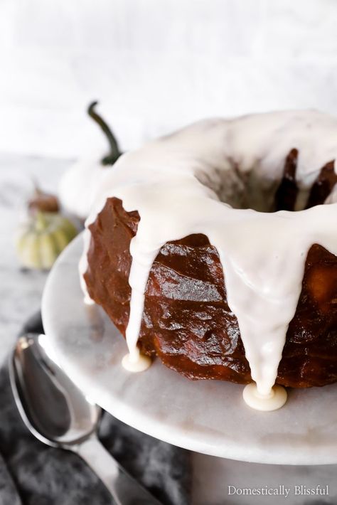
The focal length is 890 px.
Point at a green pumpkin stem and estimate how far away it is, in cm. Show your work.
Location: (108, 135)
Edge pixels: (92, 102), (115, 161)
Size in pixels = √((115 − 92)² + (161 − 102)²) = 63 px
True size ≈ 5.0 cm
Distance from the camera = focal length × true size / size in pixels = 890 × 5.0 / 63 = 70.6 cm
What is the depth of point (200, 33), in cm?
76.5
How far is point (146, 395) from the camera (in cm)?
48.2
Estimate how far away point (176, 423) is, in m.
0.468
